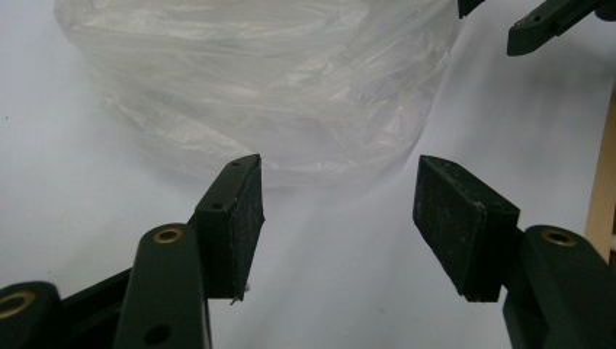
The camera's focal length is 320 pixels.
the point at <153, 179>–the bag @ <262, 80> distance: 10 centimetres
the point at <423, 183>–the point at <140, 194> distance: 16 centimetres
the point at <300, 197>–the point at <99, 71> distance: 16 centimetres
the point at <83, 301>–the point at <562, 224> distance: 27 centimetres
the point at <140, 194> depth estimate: 18 centimetres
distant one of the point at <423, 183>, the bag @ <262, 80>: The bag @ <262, 80>
